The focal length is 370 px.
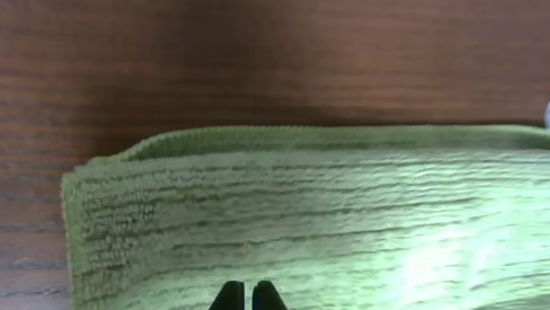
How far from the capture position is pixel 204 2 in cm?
15.0

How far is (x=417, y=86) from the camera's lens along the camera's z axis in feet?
0.622

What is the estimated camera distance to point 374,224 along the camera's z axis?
16.0cm

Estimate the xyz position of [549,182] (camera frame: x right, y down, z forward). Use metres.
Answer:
(0.146, 0.015, 0.205)

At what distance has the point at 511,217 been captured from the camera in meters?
0.196

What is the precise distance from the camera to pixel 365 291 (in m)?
0.159

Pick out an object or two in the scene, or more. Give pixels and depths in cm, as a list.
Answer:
- cloth (335, 247): 15.2 cm

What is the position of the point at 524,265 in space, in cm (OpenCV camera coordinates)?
(13.3, 5.9, 20.2)

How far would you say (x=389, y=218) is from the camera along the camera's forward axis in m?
0.163

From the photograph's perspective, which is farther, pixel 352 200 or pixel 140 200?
pixel 352 200

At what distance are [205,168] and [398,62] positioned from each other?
0.112 metres

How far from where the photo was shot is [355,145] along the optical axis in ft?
0.549

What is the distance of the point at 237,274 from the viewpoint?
140 mm

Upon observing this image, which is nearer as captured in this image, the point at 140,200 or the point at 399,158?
the point at 140,200

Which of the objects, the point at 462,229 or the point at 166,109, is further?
the point at 462,229

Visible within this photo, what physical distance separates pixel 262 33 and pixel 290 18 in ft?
0.051

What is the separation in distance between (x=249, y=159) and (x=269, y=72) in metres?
0.041

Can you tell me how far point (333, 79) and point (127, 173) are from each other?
100 millimetres
